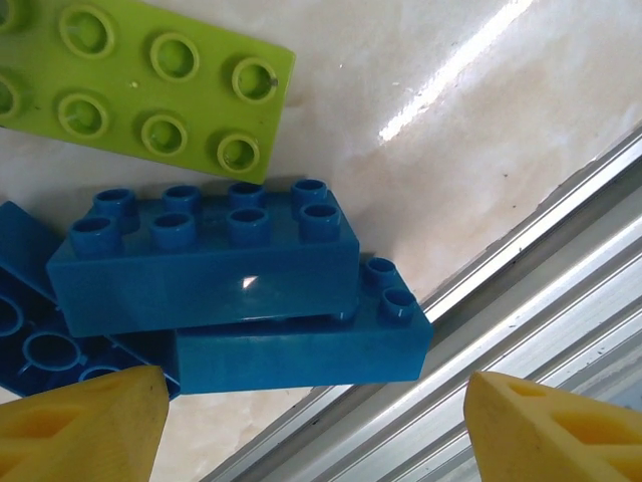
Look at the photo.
Which way should the gripper move sideways to back away from the metal rail at (562, 300), left or right, from the camera's view?
left

Which half of the photo could you skip when looking for the lime green brick at (149, 79), right or left?
right

To slide the metal rail at (562, 300) to the horizontal centre of the photo, which way should it move, right or left?
left

If pixel size alone were used to judge real size, would that method underestimate or overestimate the lime green brick at (149, 79) relative to the metal rail at (562, 300)?
overestimate

Should someone behind the camera, looking the same way, grab the lime green brick at (149, 79) with their left or right hand if they want to reach across their body?
right

